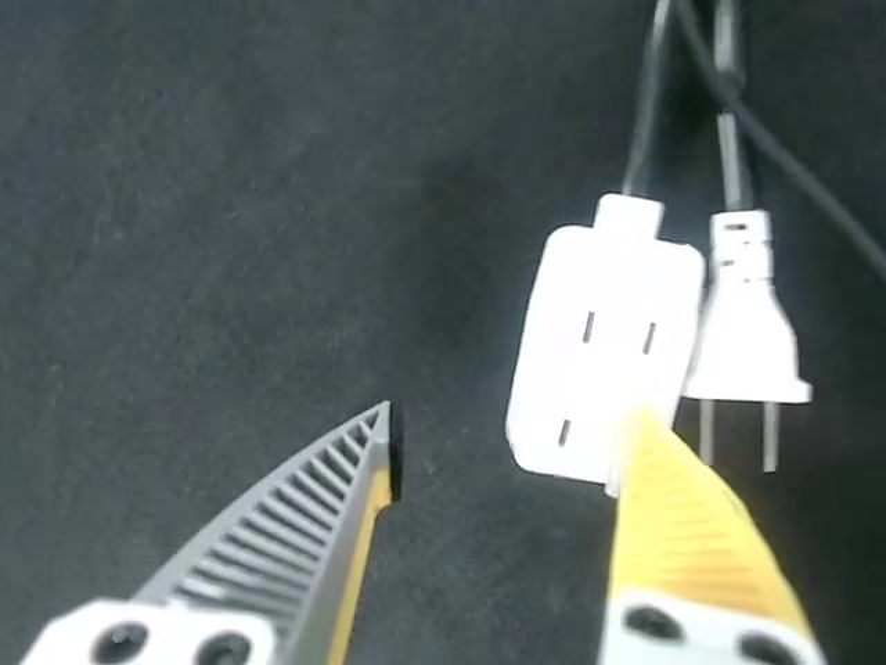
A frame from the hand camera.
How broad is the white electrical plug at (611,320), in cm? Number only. 3.3
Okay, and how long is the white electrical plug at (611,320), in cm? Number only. 5.3
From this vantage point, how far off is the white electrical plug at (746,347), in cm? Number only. 12.3
